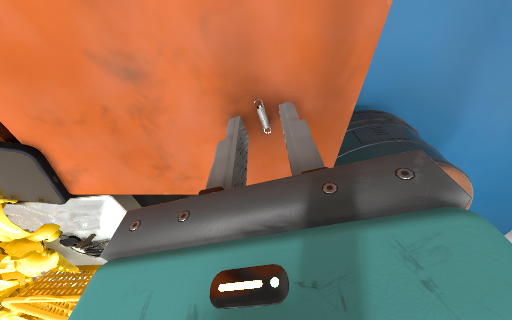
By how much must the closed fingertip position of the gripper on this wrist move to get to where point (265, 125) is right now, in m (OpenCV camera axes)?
(0.003, 0.002, 0.008)

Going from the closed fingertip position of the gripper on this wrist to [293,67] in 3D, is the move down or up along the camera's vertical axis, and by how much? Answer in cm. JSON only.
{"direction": "up", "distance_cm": 3.5}

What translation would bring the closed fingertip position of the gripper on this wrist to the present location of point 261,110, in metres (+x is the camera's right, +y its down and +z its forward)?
(-0.001, -0.008, 0.000)

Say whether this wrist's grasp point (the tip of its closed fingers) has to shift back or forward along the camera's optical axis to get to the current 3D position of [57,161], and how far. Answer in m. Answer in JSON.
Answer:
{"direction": "forward", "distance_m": 0.041}

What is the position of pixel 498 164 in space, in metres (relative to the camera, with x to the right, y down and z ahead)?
(1.435, 0.027, 1.134)

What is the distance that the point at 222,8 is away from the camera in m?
0.11

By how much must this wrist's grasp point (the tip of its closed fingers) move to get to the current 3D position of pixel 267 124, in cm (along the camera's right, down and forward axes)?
(0.4, 0.1, 0.8)

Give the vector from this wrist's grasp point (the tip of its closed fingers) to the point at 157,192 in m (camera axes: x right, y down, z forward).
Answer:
(-0.119, 0.068, 0.072)

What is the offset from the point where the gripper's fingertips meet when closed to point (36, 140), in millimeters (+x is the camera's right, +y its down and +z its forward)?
(-205, 12, 25)

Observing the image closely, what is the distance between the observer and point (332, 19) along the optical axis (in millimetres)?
117

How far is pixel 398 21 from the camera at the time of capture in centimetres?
68.8

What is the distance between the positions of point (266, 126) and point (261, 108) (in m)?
0.02

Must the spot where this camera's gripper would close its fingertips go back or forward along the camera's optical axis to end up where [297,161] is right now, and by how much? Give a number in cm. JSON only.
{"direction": "back", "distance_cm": 5.9}

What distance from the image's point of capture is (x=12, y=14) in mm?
115

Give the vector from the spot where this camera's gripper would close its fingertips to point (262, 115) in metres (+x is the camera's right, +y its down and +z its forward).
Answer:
(0.000, -0.005, 0.002)

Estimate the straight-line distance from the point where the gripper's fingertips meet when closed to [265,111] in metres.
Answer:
0.009

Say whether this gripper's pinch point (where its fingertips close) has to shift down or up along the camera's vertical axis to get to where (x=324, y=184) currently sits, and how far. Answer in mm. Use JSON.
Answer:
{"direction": "down", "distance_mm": 38}

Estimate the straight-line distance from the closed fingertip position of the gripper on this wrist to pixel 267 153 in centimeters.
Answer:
4.3
